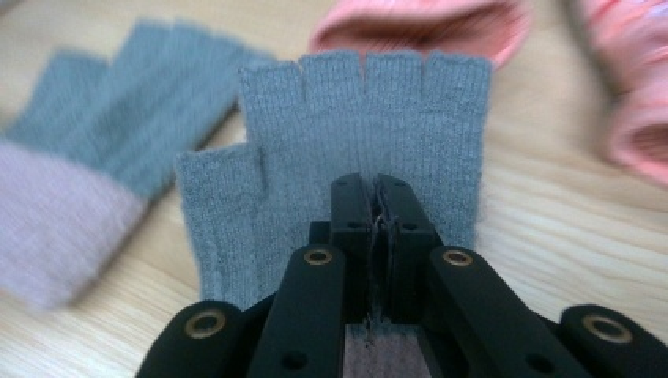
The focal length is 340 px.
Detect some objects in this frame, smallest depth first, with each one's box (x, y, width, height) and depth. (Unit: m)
1. pink knitted fabric: [0, 142, 147, 167], 0.152 m
2. pink knitted fabric: [309, 0, 220, 68], 0.161 m
3. pink knitted fabric: [575, 0, 93, 186], 0.175 m

